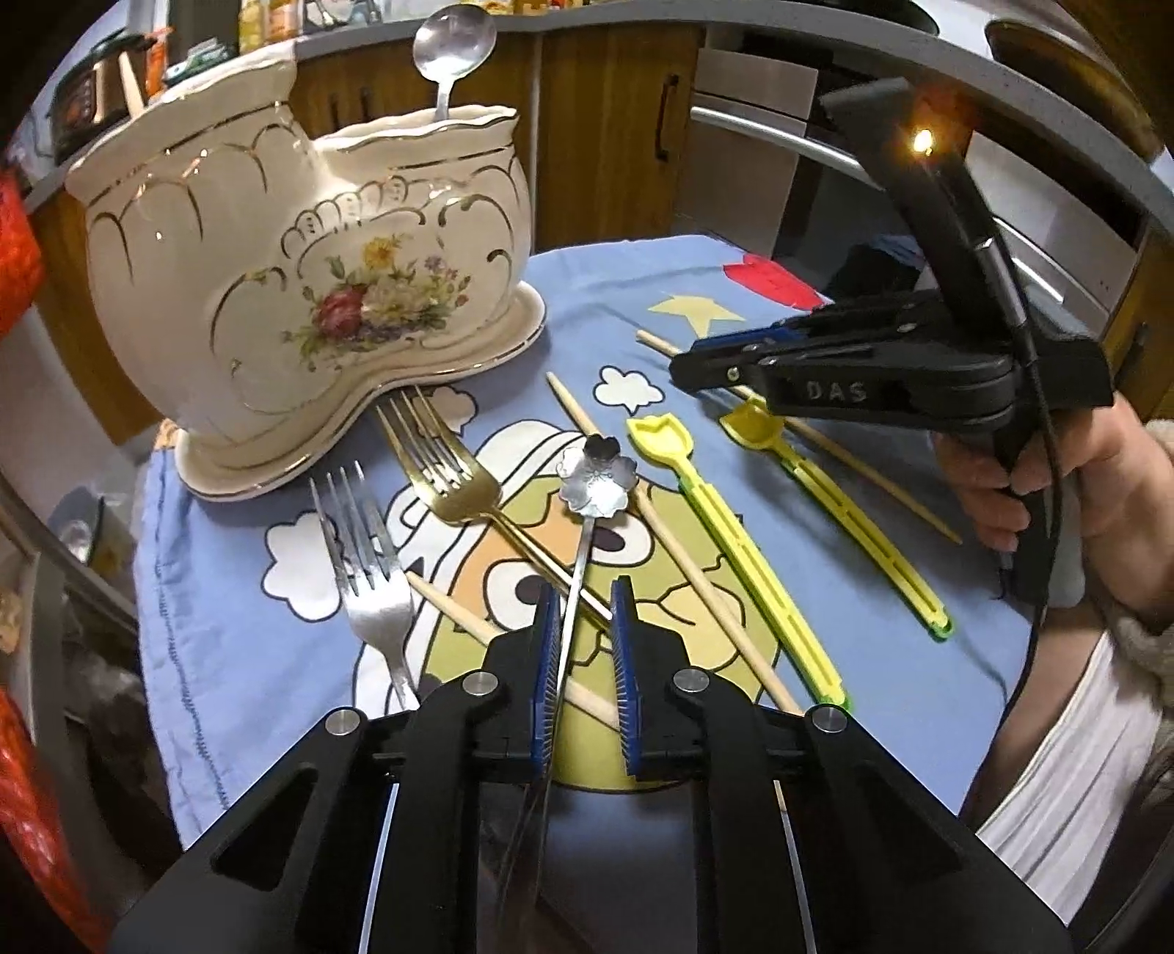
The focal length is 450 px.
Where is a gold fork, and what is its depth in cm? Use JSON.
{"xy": [454, 485], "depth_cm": 16.2}
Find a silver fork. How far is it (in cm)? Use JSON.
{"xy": [376, 597], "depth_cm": 13.3}
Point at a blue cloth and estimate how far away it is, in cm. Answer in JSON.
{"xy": [242, 674], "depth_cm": 10.7}
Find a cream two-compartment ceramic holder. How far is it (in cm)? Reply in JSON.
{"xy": [275, 276], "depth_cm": 9.4}
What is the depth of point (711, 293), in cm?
26.6
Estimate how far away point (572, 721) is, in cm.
11.6
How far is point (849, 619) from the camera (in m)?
0.139
